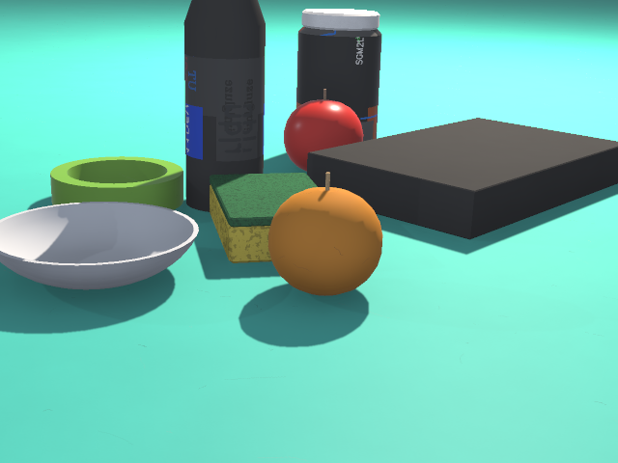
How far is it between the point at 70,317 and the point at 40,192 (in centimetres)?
26.2

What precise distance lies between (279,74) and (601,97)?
487mm

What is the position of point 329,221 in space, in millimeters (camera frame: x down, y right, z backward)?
(-6, 11, -487)

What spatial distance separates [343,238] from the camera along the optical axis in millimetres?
487

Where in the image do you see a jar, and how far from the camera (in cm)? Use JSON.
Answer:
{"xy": [341, 61], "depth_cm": 81.6}

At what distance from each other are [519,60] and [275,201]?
4.034 feet

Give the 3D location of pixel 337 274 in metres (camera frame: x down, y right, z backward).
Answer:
(0.024, 0.016, -0.492)

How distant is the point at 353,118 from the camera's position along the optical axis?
2.542 feet

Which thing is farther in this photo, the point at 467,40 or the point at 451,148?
the point at 467,40

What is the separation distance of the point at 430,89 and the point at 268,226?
80.2cm

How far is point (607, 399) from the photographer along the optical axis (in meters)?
0.408

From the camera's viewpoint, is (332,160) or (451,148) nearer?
(332,160)

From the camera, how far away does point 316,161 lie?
714mm

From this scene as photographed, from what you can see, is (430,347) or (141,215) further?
(141,215)

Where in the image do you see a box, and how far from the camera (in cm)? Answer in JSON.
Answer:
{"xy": [468, 173], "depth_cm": 66.8}

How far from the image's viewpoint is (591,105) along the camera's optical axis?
121.4cm

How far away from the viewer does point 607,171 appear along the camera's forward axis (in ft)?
2.542

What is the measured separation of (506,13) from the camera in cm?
307.0

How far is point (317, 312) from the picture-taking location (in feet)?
1.627
